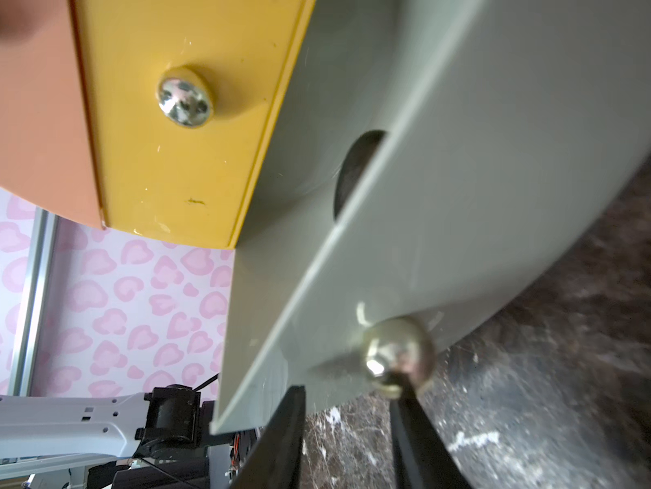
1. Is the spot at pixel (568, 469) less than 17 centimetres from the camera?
Yes
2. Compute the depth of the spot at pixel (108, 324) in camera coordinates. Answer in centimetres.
I'd say 68 centimetres.
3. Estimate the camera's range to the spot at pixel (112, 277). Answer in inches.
Around 26 inches.
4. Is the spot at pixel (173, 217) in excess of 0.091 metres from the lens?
Yes
